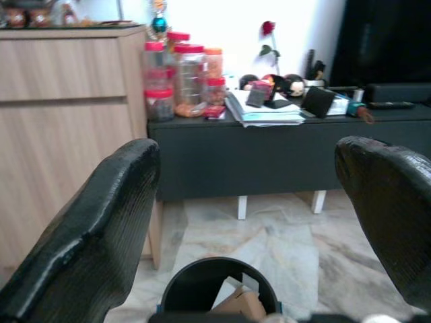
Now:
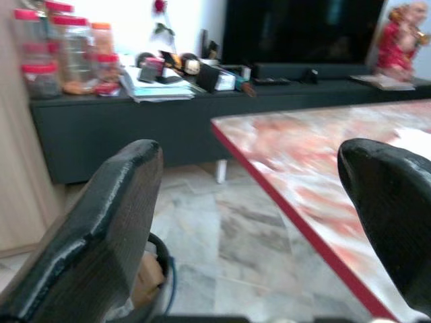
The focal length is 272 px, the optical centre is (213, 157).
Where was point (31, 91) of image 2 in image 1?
[150, 114]
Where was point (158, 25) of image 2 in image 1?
[264, 46]
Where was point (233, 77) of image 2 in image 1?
[346, 101]
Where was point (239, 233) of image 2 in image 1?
[342, 277]
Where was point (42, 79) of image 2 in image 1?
[160, 103]
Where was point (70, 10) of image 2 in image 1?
[187, 38]
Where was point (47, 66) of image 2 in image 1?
[165, 91]
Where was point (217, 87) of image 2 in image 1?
[328, 112]
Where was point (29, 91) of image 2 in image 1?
[148, 113]
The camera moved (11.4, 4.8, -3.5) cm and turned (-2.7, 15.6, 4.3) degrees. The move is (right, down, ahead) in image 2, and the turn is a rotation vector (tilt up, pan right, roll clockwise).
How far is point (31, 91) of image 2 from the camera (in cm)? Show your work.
In image 1: (150, 114)
Lens distortion: small
With the camera's turn undone = (150, 114) rotated by (2.7, -15.6, -4.3) degrees = (59, 104)
Disparity in x = 59 - 31 = 28 px
Pixels from centre = 59 - 213 = -154 px
Depth = (focal length · move right - pixels from centre · move ahead) / disparity = (272 · 11.4 - (-154) · (-3.5)) / 28 = (3100.8 - 539) / 28 = 2561.8 / 28 = 91.5 cm
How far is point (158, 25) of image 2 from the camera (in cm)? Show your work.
In image 1: (264, 46)
Lens distortion: small
With the camera's turn undone = (264, 46) rotated by (2.7, -15.6, -4.3) degrees = (181, 31)
Disparity in x = 181 - 158 = 23 px
Pixels from centre = 181 - 213 = -32 px
Depth = (focal length · move right - pixels from centre · move ahead) / disparity = (272 · 11.4 - (-32) · (-3.5)) / 23 = (3100.8 - 112) / 23 = 2988.8 / 23 = 129.9 cm
